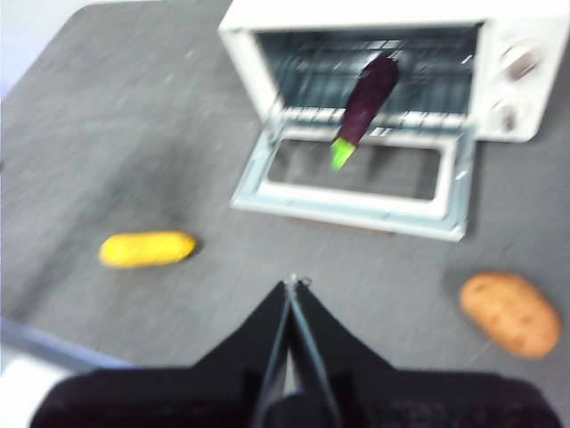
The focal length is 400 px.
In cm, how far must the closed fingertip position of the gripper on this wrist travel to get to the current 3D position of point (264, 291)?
38.4

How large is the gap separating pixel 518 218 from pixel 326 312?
0.45m

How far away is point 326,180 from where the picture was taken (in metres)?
0.57

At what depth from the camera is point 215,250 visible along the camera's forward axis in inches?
21.90

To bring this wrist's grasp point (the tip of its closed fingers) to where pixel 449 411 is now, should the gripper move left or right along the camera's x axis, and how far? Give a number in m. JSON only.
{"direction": "right", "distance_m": 0.021}

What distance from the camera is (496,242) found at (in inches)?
18.43

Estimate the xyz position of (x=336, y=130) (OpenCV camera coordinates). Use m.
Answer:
(0.062, -0.115, 0.562)

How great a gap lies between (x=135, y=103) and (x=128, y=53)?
0.543 feet

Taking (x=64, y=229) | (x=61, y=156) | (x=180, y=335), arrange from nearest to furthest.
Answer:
(x=180, y=335)
(x=64, y=229)
(x=61, y=156)

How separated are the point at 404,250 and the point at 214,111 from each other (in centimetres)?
40.7

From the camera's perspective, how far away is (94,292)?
1.875 ft

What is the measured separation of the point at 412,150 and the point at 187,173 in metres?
0.34

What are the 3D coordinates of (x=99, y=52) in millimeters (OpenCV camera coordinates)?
(-419, -349, 877)

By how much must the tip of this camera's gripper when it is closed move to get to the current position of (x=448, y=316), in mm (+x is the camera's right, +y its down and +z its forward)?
(171, 88, 307)

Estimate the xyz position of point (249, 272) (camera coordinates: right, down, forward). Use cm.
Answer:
(-5.6, 7.8, 52.7)

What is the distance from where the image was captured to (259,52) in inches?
19.53

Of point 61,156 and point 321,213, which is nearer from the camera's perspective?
point 321,213

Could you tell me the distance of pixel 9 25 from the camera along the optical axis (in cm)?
114.7

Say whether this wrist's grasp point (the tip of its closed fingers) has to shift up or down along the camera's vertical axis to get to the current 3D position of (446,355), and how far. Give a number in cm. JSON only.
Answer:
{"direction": "down", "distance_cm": 12.3}

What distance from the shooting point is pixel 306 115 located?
1.892 feet

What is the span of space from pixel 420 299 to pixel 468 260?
7.2 cm

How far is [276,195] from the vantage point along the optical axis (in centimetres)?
52.4

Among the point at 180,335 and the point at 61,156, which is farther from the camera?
the point at 61,156

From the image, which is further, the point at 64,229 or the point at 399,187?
the point at 64,229

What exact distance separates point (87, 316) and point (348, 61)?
529mm

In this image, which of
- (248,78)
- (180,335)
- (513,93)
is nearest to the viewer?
(513,93)

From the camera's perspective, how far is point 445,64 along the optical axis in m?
0.53
